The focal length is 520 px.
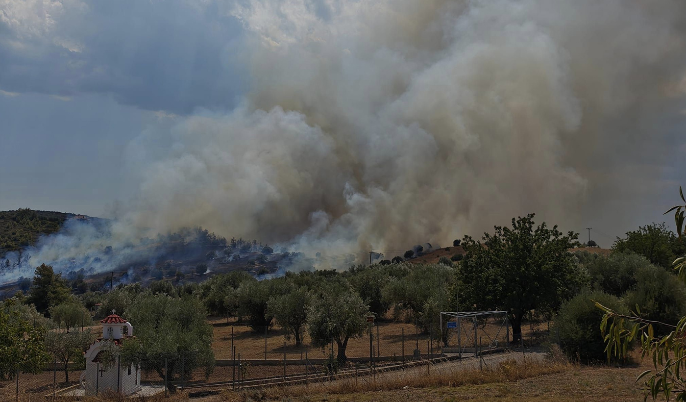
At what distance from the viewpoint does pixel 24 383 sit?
25.9 meters

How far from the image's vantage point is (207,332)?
30156 mm

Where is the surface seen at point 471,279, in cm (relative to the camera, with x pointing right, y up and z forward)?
(830, -504, 3334)

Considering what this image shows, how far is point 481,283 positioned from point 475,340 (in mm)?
7549

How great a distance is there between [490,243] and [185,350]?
820 inches

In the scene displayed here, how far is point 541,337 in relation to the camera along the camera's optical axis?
32156mm

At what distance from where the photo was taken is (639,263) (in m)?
41.1

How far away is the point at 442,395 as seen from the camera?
17266 mm

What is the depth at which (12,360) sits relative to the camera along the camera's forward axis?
16.5 m

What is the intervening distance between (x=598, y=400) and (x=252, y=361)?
19388mm

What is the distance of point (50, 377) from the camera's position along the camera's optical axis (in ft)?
91.6

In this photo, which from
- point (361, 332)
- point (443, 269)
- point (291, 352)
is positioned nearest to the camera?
point (361, 332)

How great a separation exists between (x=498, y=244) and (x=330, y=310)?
1199 cm

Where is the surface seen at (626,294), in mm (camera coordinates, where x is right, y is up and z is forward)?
(18873, -6247, 34406)

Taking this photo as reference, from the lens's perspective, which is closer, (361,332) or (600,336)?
(600,336)

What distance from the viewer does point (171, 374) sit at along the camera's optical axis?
23.5m

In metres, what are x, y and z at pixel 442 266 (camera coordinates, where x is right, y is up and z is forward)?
(12.71, -8.38, 66.19)

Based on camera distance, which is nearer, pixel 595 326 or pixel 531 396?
pixel 531 396

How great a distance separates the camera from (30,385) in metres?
25.4

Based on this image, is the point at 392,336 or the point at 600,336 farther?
the point at 392,336

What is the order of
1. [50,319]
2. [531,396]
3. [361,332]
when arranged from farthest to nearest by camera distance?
[50,319] > [361,332] > [531,396]

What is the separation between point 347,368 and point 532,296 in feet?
42.2

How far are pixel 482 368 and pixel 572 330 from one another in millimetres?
6551
